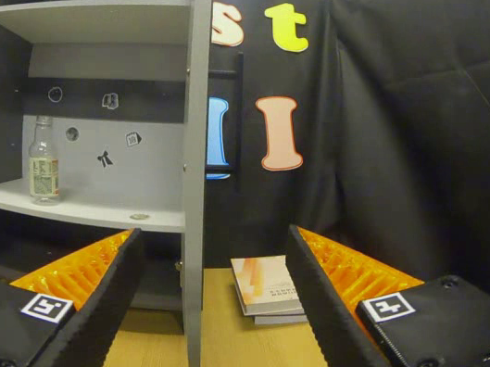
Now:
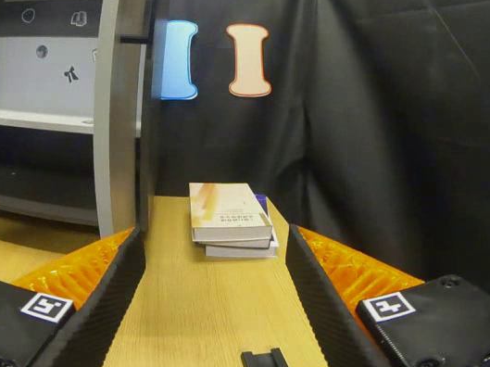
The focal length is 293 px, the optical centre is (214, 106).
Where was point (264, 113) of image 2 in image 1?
[297, 185]
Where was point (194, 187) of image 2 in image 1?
[236, 263]
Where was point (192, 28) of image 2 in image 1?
[223, 105]
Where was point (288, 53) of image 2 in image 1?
[316, 122]
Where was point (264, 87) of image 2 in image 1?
[296, 160]
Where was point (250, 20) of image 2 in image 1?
[278, 92]
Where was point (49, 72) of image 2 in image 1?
[81, 156]
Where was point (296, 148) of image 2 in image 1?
[330, 215]
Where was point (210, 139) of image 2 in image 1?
[246, 214]
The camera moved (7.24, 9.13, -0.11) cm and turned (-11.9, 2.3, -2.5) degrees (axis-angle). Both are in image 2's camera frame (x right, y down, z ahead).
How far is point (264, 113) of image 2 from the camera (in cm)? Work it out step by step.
Match in image 1: (297, 185)
Lens distortion: too large to triangulate
Depth ≈ 113.3 cm
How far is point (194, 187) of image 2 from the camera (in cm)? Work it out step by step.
Match in image 1: (236, 263)
Lens distortion: too large to triangulate
Depth ≈ 80.1 cm
